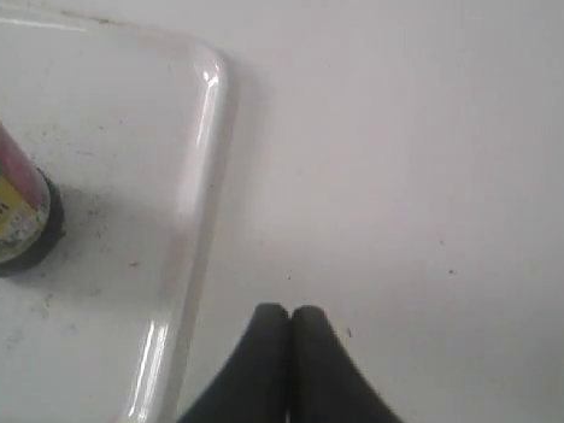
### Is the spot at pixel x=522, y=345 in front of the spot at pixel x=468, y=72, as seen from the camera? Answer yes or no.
yes

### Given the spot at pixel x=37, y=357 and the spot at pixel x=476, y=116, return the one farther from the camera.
the spot at pixel x=476, y=116

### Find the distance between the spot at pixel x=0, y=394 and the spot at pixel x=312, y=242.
approx. 19.6 centimetres

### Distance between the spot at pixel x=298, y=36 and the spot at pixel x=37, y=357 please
approx. 26.9 centimetres

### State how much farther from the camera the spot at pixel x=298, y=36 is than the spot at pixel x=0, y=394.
approx. 9.2 centimetres

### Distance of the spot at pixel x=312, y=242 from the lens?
approx. 37.9 centimetres

